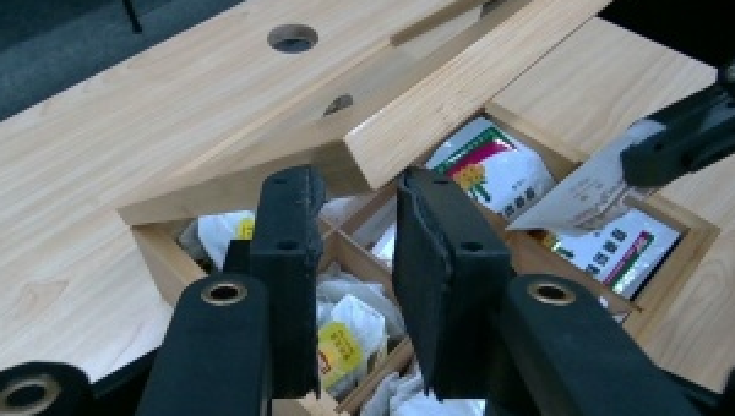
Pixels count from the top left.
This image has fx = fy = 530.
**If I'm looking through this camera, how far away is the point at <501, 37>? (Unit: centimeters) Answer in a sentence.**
The estimated depth of the point at <501, 37> from the camera is 15.7 centimeters.

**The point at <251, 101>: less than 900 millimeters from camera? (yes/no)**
yes

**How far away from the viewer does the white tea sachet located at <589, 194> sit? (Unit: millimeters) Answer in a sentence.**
From the lens, the white tea sachet located at <589, 194> is about 226 millimeters away.

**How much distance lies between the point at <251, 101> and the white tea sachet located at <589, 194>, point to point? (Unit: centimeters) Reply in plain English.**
Straight-line distance, the point at <251, 101> to the white tea sachet located at <589, 194>: 31.4 centimeters.

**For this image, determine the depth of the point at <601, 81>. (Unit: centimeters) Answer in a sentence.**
From the lens, the point at <601, 81> is about 50.9 centimeters away.

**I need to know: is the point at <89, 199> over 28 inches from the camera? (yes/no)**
no

